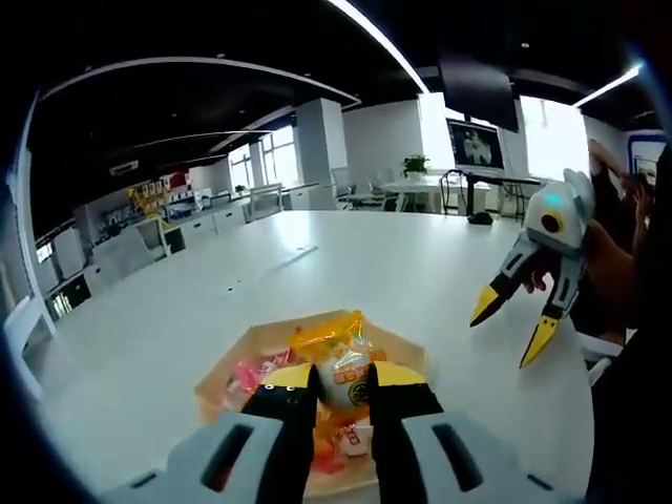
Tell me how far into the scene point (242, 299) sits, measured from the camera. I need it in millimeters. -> Estimated at 366 mm.
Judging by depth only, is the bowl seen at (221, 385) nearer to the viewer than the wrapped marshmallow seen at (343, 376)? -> No.
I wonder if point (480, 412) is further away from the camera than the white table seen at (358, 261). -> No.
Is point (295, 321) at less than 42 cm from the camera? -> Yes.
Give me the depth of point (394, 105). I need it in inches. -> Somewhere near 149.7 in.
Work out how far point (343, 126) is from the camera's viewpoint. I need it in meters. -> Its depth is about 4.393 m.
